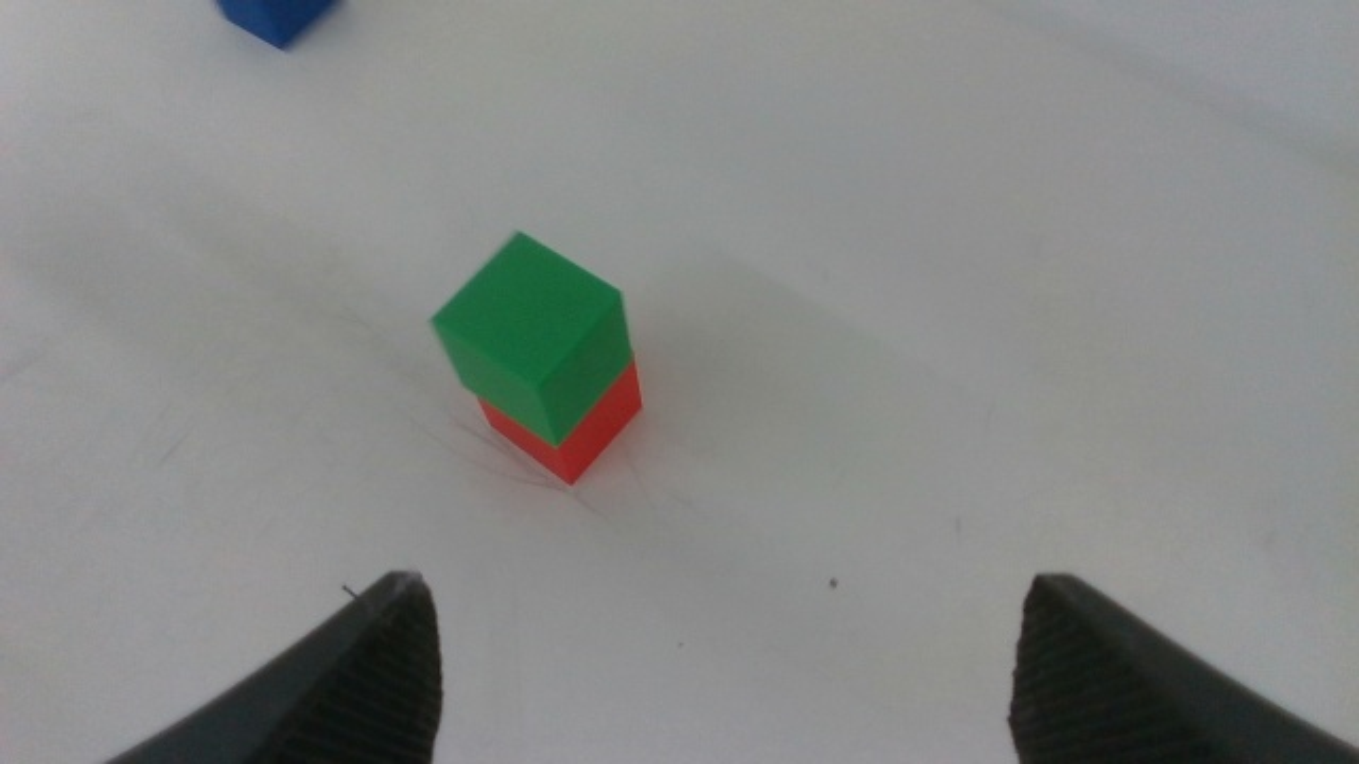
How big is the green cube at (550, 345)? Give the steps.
Actual size ≈ 6.8 cm
Edge pixels: (472, 279), (604, 391)
Size in pixels = √((604 - 472)² + (391 - 279)²) = 173 px
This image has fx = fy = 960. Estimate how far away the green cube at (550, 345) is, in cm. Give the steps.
Depth = focal length × actual size / size in pixels = 960 × 6.8 / 173 = 37.7 cm
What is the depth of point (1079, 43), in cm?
54.9
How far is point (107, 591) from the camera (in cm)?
41.3
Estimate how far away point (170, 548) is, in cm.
42.2
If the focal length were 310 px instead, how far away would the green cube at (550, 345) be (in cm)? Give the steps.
Depth = focal length × actual size / size in pixels = 310 × 6.8 / 173 = 12.2 cm
